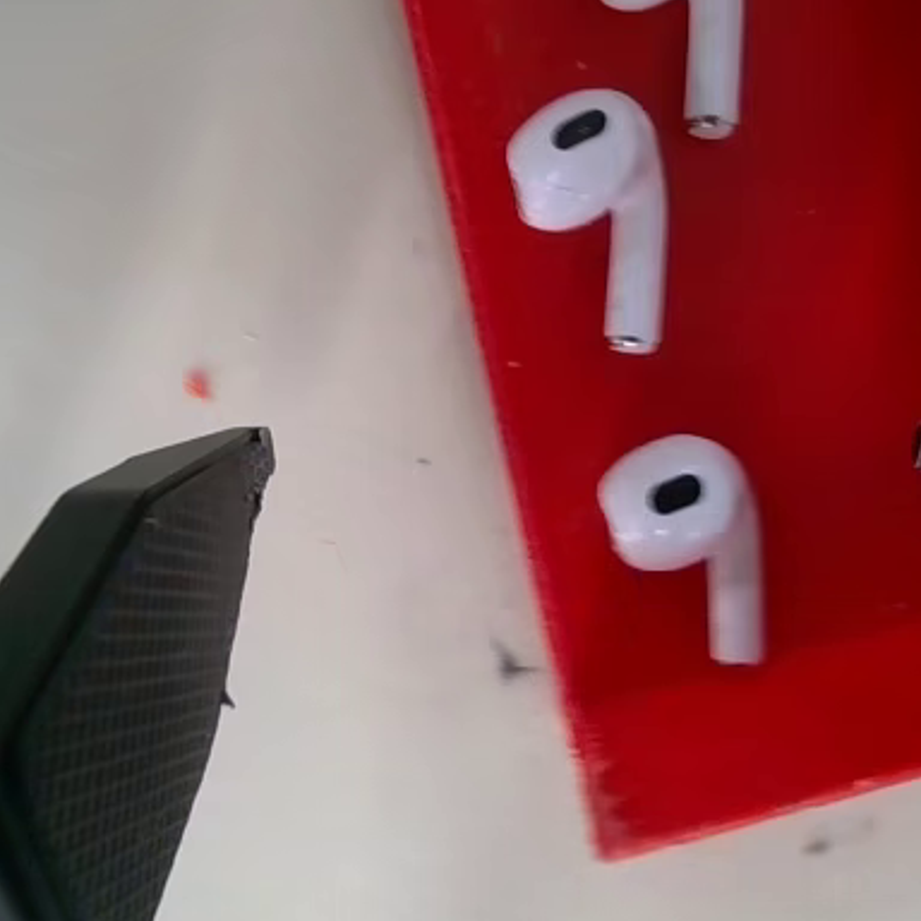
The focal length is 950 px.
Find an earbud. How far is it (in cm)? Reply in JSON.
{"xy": [675, 500], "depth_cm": 11.8}
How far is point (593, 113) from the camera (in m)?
0.119
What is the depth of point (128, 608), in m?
0.069
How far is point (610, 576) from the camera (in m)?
0.134
